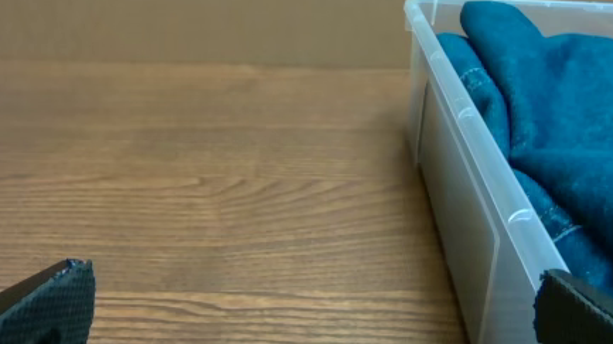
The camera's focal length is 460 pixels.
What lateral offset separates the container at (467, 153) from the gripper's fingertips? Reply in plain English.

Measured sideways from the fingers, the position of the container at (467, 153) is 7.5 centimeters right.

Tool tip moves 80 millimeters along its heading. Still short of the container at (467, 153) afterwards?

Yes

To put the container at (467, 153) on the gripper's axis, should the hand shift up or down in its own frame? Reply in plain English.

For pointing at the container at (467, 153), the required vertical shift in the gripper's own frame is down.

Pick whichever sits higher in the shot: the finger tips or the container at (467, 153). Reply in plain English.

In the shot, the container at (467, 153) appears higher than the finger tips.

